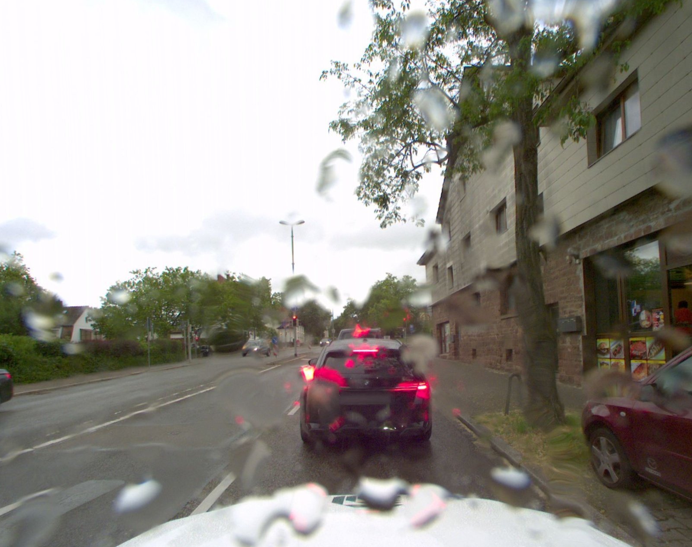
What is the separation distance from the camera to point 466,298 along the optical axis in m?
19.2

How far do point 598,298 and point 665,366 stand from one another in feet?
23.7

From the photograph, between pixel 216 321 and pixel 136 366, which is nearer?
pixel 136 366

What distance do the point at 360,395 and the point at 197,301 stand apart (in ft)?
175

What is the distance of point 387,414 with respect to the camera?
5.13 metres

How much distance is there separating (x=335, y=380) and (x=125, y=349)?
997 inches

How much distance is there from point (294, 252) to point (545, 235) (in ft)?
78.9

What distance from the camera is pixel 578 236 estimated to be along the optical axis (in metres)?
9.91

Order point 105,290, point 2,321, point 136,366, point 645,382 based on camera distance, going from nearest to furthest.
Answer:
point 645,382 → point 136,366 → point 2,321 → point 105,290

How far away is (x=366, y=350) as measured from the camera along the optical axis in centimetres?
534

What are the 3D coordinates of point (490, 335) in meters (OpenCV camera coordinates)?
(5.61, 2.39, 15.90)

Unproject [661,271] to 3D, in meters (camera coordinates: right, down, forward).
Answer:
(6.97, -0.02, 9.13)

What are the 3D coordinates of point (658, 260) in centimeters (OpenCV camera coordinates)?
(564, -21, 747)

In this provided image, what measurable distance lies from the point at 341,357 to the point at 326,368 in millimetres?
254

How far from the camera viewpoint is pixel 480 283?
17.0 m

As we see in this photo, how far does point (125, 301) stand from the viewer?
52.4m

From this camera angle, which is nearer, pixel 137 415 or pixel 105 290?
pixel 137 415

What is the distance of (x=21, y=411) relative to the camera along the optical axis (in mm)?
10208

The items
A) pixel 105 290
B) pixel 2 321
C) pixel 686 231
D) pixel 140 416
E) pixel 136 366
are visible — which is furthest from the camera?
pixel 105 290

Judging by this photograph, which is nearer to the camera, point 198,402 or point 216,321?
point 198,402

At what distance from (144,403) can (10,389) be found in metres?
3.56

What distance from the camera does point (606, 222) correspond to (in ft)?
29.3

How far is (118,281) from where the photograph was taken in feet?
183
